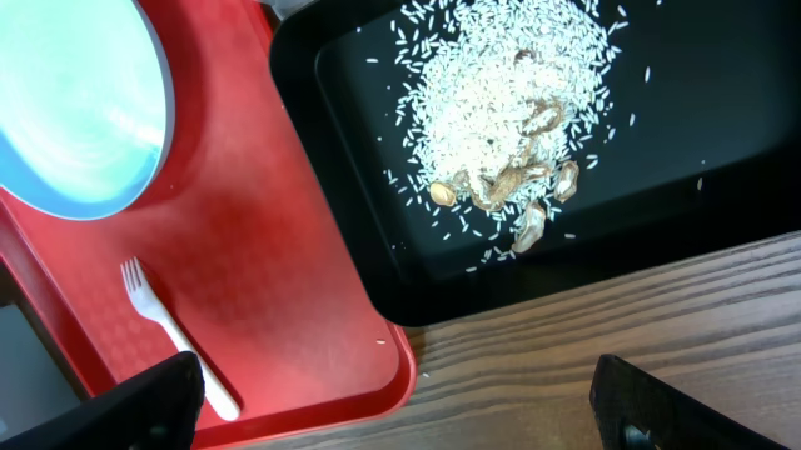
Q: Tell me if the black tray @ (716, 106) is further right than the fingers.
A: Yes.
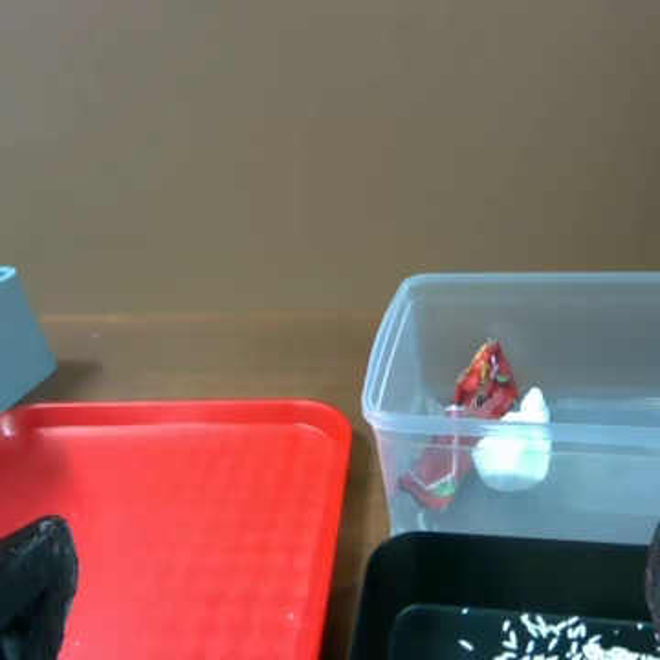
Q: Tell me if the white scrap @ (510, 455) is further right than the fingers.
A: Yes.
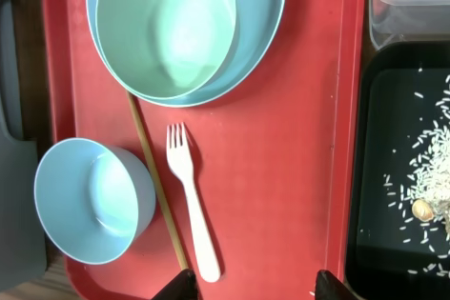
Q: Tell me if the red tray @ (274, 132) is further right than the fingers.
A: Yes.
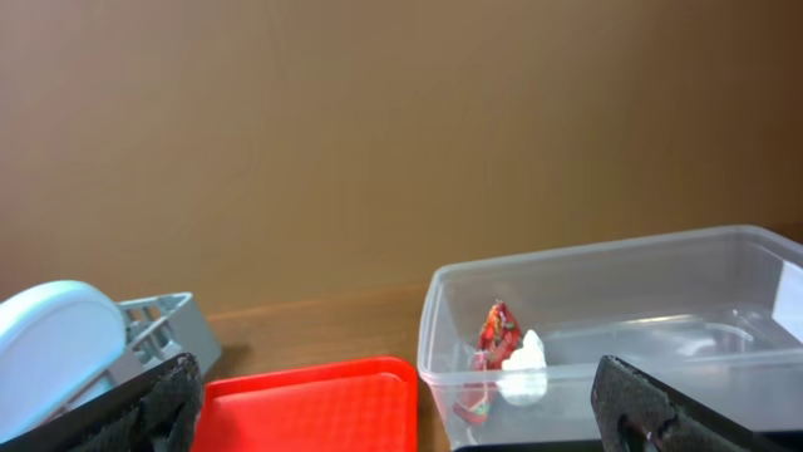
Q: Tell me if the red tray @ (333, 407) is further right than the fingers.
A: No.
